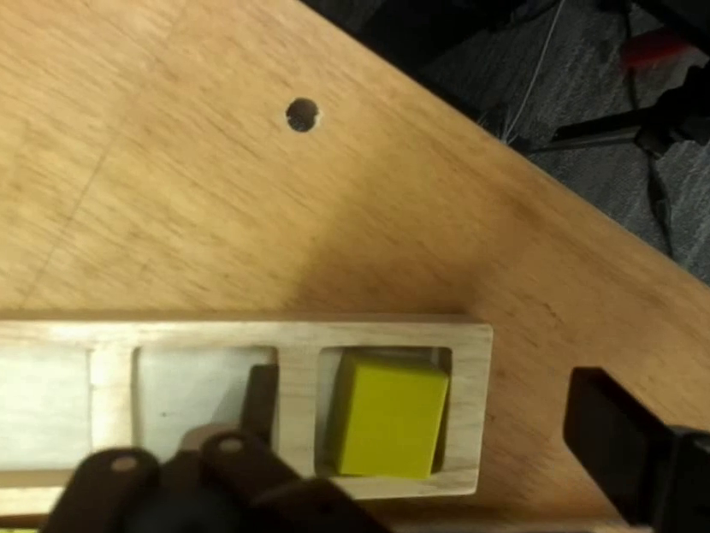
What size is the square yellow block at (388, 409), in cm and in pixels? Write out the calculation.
Physical size ≈ 3.3 cm
Endpoints: (380, 475), (395, 359)
Size in the image = √((395 - 380)² + (475 - 359)²) = 117 px
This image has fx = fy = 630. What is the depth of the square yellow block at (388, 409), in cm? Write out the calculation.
Distance = focal length × physical size / size in the image = 630 × 3.3 / 117 = 17.8 cm
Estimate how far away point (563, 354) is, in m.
0.20
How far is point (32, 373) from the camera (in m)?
0.17
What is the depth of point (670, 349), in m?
0.21
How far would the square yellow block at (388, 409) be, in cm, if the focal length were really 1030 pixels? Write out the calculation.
Distance = focal length × physical size / size in the image = 1030 × 3.3 / 117 = 29.1 cm
